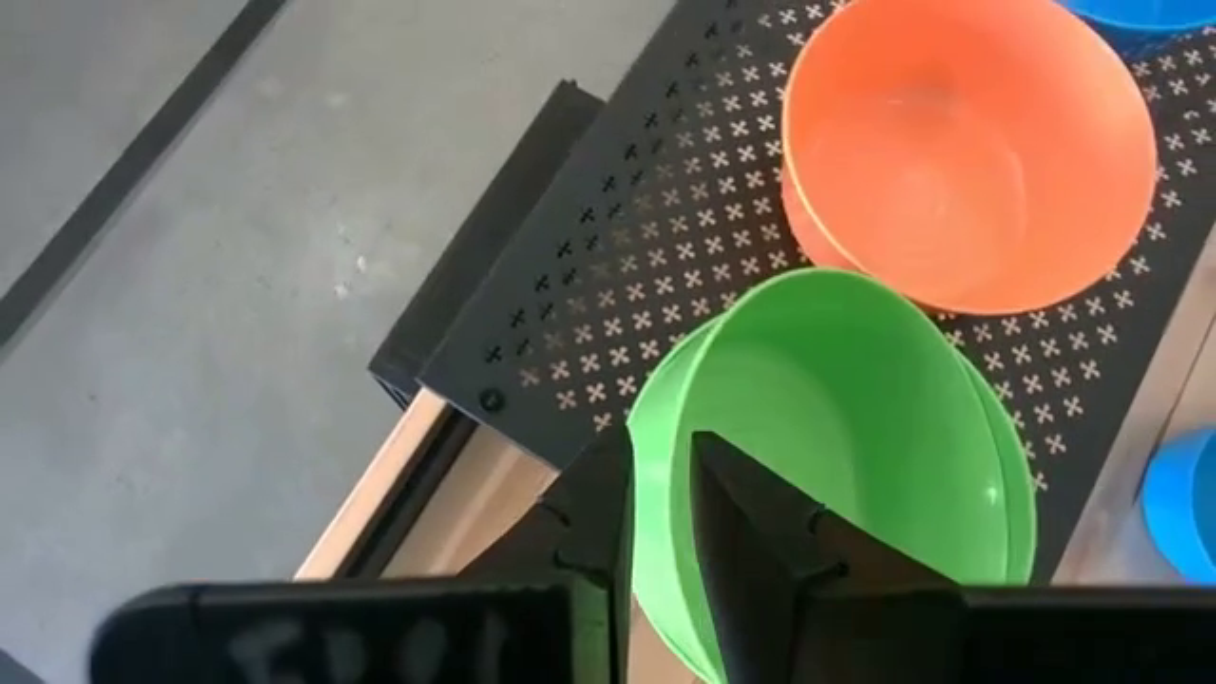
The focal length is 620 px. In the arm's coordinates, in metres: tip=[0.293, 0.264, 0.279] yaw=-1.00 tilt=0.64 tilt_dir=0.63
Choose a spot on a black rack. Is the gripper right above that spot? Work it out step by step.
Black rack: pixel (627, 249)
Going straight down, the gripper lands at: (657, 492)
Gap right in the picture ≈ -0.010 m
Gap up in the picture ≈ 0.091 m
Picture right, in the arm's axes = (cos(yaw), sin(yaw)) = (cos(-1.00), sin(-1.00)) = (0.540, -0.841)
Picture up, in the arm's axes = (-sin(yaw), cos(yaw)) = (0.841, 0.540)
Move = gap right · picture right + gap up · picture up = -0.010 · (0.540, -0.841) + 0.091 · (0.841, 0.540) = (0.071, 0.058) m
New position = tip + move = (0.293, 0.264) + (0.071, 0.058) = (0.364, 0.322) m
Length of the move = √(0.071² + 0.058²) = 0.092 m
Lined up (within 0.02 m)? 0.092 ≥ 0.02, so no
